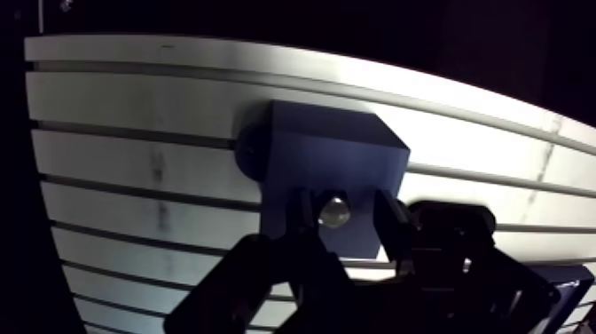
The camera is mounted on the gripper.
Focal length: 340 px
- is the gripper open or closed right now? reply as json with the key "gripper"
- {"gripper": "open"}
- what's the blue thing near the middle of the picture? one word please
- box
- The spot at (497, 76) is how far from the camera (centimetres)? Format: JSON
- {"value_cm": 22.6}
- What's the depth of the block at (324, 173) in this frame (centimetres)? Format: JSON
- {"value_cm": 17.7}
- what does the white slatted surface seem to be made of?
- looks like painted wood
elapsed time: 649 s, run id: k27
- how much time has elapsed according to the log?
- 649 s
